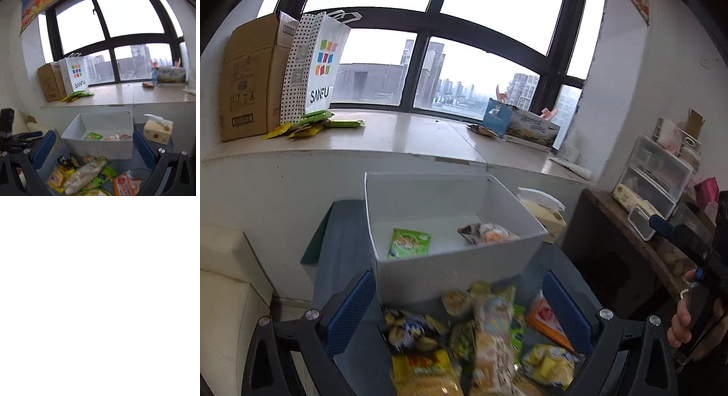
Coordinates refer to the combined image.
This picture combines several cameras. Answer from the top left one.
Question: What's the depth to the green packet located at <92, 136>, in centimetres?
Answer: 46.3

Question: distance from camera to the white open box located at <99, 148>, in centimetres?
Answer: 30.7

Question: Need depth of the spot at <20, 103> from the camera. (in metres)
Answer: 1.044

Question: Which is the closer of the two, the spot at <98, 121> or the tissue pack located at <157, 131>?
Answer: tissue pack located at <157, 131>

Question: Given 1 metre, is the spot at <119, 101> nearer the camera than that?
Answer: Yes

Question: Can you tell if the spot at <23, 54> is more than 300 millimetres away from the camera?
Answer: Yes

